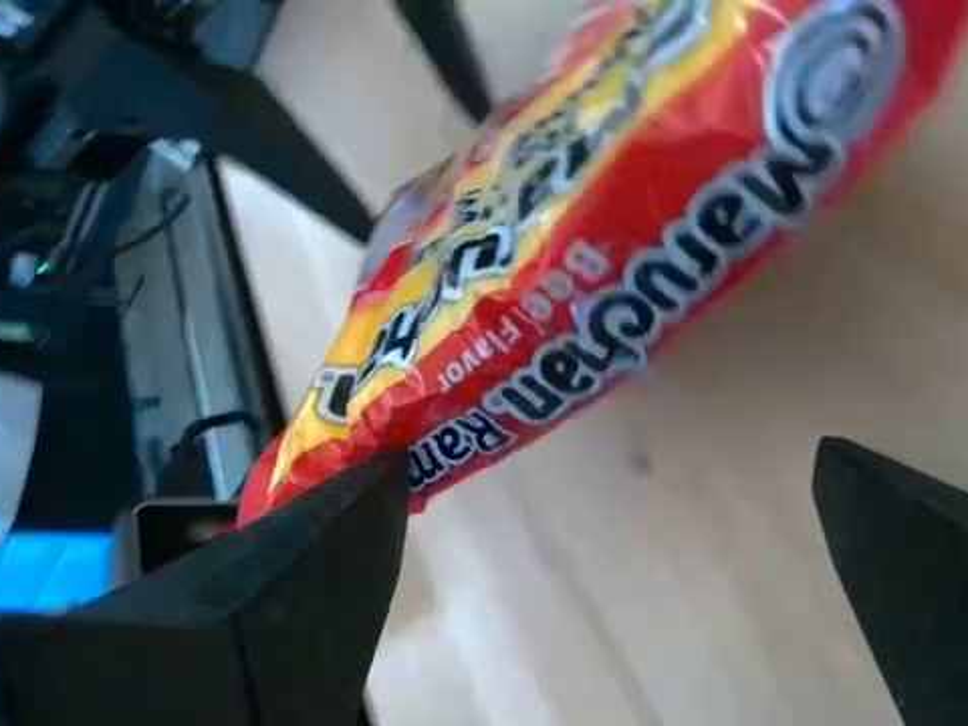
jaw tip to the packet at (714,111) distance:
6.0 centimetres
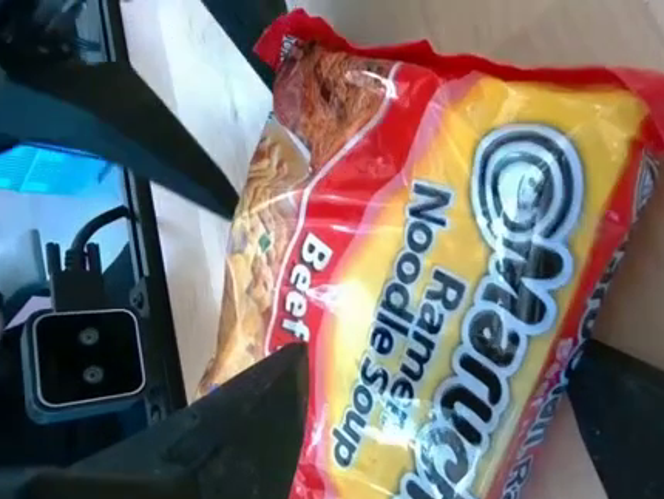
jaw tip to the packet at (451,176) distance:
4.1 centimetres
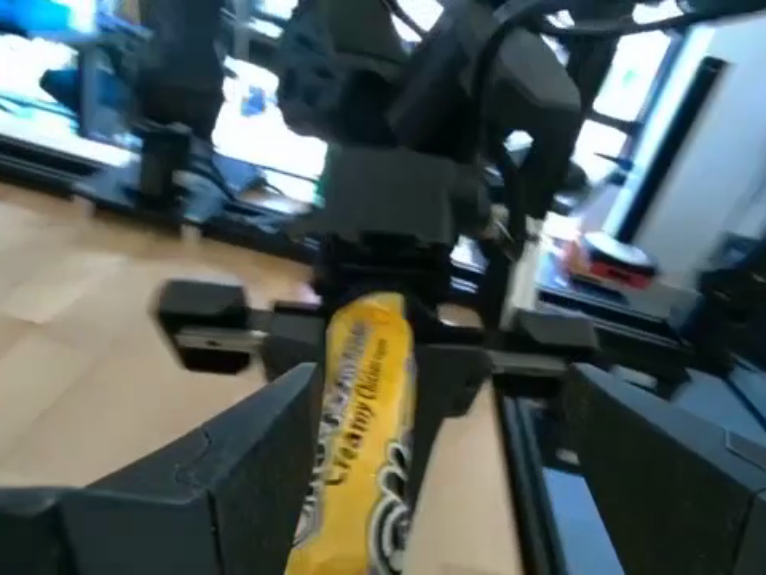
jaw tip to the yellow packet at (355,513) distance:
5.0 centimetres
